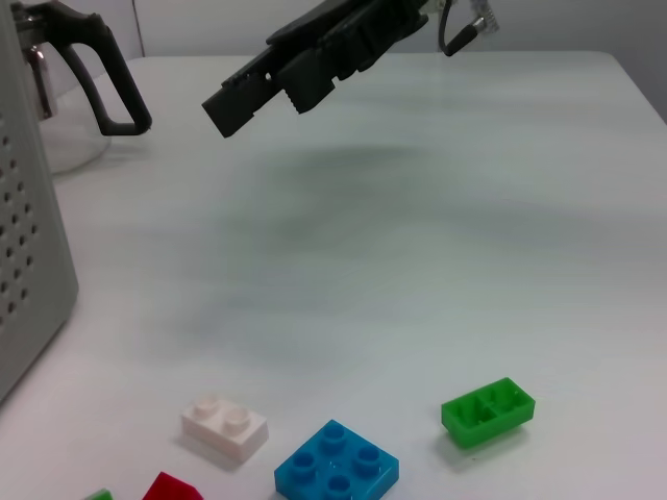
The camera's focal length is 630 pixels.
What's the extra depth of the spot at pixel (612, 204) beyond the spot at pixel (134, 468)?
15.6 cm
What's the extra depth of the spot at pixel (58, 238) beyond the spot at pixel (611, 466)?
7.3 cm
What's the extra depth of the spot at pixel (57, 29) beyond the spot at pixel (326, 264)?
10.1 cm
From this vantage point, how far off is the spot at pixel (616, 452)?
23.2 cm
